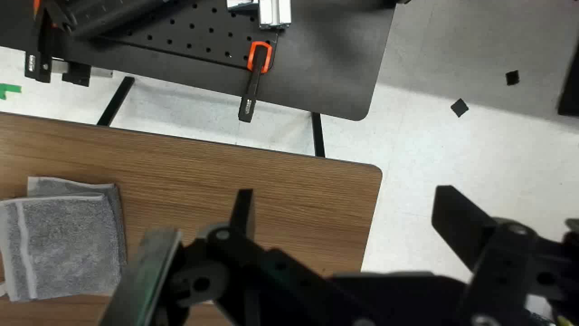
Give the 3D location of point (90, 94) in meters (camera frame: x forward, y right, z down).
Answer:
(1.136, -0.688, -0.240)

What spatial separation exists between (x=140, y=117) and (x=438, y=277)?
1.227 m

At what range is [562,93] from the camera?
1318 millimetres

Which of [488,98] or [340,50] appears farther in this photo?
[488,98]

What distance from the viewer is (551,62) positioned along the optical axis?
128.4cm

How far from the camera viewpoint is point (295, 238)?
55.0 cm

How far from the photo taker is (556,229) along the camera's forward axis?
1.453 metres

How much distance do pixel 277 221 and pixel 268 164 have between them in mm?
98

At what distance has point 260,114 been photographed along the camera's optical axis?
1204 millimetres

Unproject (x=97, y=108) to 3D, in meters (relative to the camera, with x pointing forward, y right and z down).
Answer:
(1.148, -0.672, -0.194)

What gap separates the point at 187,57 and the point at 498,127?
1287 millimetres

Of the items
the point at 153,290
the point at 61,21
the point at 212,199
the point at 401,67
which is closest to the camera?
the point at 153,290

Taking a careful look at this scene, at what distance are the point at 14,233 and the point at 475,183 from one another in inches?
57.48

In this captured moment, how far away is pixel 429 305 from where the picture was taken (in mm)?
85

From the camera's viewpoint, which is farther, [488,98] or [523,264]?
[488,98]

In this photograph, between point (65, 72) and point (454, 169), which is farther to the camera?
point (454, 169)

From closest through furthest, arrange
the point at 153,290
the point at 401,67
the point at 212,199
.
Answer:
the point at 153,290, the point at 212,199, the point at 401,67

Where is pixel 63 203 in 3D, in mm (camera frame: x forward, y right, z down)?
(487, -334, 58)

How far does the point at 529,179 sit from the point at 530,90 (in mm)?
365

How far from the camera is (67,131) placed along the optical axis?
18.90 inches

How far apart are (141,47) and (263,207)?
296 millimetres

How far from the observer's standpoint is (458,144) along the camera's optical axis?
1.323 m

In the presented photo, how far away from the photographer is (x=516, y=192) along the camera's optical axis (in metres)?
1.393
